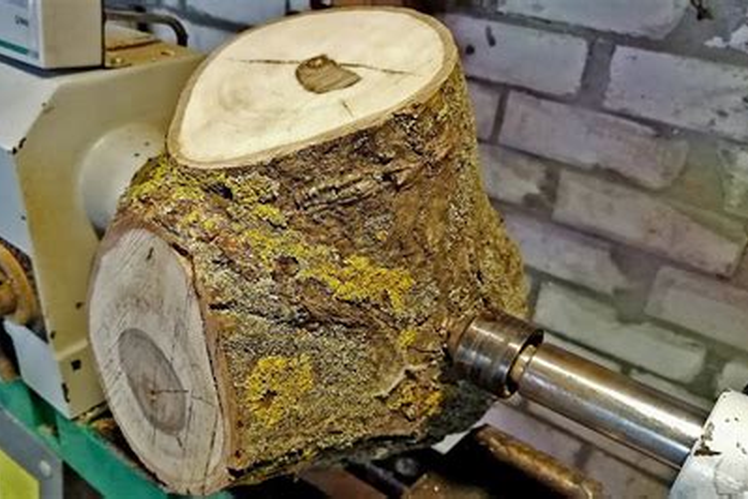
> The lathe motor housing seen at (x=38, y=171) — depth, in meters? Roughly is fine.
about 0.88 meters
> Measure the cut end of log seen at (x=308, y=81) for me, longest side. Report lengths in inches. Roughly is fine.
about 8 inches
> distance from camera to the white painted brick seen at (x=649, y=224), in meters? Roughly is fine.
about 1.09 meters
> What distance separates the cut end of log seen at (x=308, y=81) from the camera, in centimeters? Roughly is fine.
about 78 centimeters
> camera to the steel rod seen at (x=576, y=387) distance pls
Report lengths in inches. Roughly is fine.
about 29 inches
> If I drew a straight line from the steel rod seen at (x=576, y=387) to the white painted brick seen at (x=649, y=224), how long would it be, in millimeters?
about 393 millimeters
